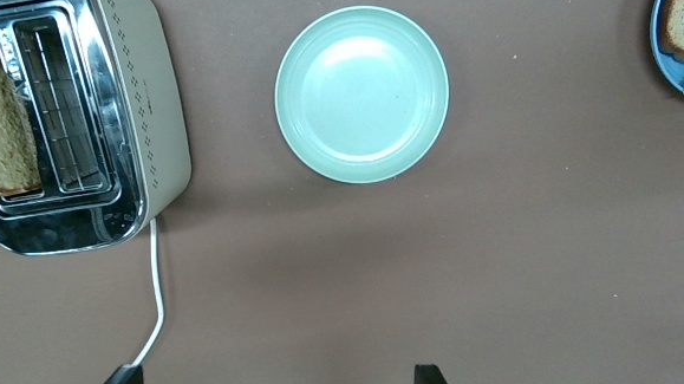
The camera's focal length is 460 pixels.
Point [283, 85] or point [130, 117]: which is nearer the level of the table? Point [283, 85]
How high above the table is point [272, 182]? 0 millimeters
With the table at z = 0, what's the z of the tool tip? 417 millimeters
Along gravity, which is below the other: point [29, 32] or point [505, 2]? Point [505, 2]
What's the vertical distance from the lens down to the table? 559 millimeters
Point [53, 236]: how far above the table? 184 millimeters
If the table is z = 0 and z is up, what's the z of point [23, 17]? 185 millimeters
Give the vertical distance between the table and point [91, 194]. 184 millimeters
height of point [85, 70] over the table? 184 millimeters
